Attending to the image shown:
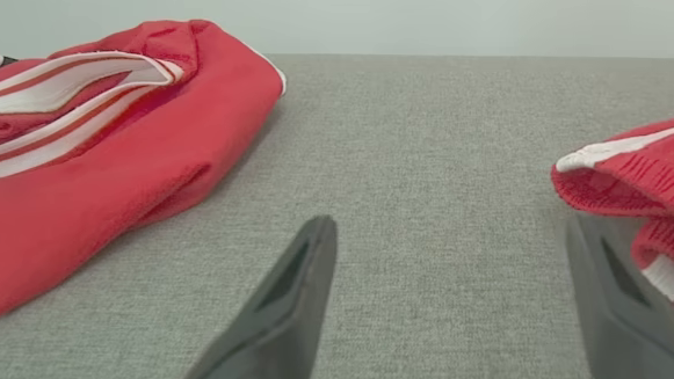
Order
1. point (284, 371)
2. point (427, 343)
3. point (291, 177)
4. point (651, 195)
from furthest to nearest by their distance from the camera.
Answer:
point (291, 177)
point (427, 343)
point (651, 195)
point (284, 371)

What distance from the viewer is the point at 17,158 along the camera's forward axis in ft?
0.972

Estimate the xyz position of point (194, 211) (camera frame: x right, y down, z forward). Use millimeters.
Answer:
(-67, 11, 288)

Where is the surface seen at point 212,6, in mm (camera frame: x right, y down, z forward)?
(-129, -196, 648)

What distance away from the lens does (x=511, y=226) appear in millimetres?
246

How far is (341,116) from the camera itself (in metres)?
0.358

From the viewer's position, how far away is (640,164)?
7.36 inches

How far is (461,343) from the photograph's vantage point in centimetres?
20.1

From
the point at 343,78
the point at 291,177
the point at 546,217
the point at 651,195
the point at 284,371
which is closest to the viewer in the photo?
the point at 284,371

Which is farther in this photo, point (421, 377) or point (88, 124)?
point (88, 124)

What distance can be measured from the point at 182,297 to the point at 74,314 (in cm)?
4.2

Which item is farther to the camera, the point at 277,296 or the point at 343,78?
the point at 343,78

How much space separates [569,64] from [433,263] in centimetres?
24.0

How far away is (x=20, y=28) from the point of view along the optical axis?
2.316 feet

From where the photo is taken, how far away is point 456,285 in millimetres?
223

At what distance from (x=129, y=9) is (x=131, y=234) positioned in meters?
0.464

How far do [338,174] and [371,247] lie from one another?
61mm

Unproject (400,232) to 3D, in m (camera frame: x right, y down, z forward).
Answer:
(0.029, 0.019, 0.253)

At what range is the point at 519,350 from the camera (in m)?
0.194

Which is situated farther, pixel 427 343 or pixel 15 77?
pixel 15 77

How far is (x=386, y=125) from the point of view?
339 mm

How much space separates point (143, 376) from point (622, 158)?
0.190 m

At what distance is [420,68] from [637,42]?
0.316 meters
